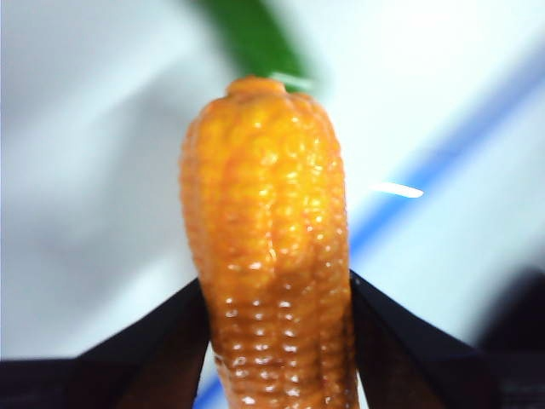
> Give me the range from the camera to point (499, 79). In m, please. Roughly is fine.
0.24 meters
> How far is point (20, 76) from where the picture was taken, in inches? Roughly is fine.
6 inches
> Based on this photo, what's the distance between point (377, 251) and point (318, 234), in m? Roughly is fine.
0.15 meters
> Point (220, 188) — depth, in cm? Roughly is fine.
9 centimeters
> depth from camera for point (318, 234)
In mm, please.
97 millimeters
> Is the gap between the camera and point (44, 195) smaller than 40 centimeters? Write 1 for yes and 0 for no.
1
